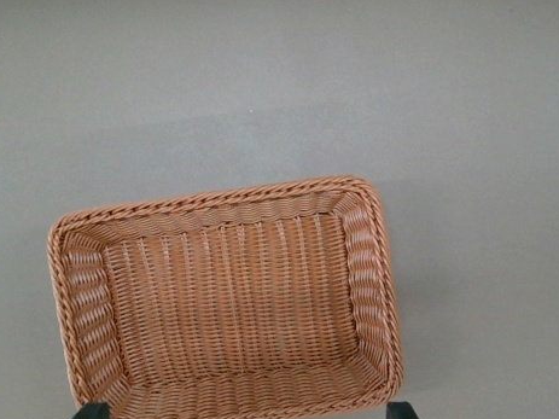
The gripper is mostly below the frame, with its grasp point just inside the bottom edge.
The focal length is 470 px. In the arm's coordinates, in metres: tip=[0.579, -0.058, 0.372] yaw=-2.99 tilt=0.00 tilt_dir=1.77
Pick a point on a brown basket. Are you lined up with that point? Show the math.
Brown basket: pixel (227, 197)
Spot straight below the gripper: (270, 261)
Error right in the picture ≈ -0.040 m
Error up in the picture ≈ 0.074 m
Picture right, in the arm's axes = (cos(yaw), sin(yaw)) = (cos(-2.99), sin(-2.99)) = (-0.989, -0.151)
Picture up, in the arm's axes = (-sin(yaw), cos(yaw)) = (0.151, -0.989)
Move = error right × picture right + error up × picture up = -0.040 × (-0.989, -0.151) + 0.074 × (0.151, -0.989) = (0.051, -0.067) m
New position = tip + move = (0.579, -0.058) + (0.051, -0.067) = (0.630, -0.125) m
Length of the move = √(0.051² + (-0.067)²) = 0.084 m
Lined up (within 0.02 m)? 0.084 ≥ 0.02, so no
